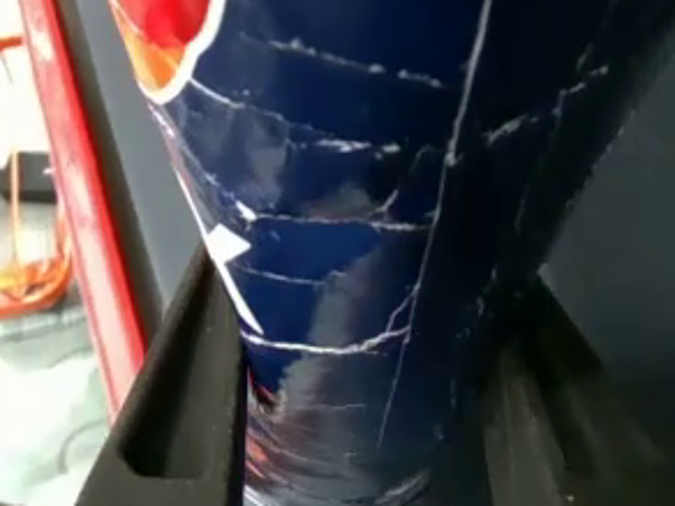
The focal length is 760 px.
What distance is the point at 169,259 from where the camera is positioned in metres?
0.258

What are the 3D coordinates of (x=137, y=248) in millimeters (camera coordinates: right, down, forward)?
(-72, -2, 266)

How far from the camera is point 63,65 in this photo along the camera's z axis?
1.007ft

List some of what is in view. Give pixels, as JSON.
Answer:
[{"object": "can", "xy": [357, 204]}]

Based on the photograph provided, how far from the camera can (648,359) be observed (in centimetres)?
24.4

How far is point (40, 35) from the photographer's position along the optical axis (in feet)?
1.047

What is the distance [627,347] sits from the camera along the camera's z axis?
24.6cm

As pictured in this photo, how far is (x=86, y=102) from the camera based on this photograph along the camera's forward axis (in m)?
0.303

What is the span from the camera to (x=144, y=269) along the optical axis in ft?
0.860

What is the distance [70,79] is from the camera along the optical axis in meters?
0.305
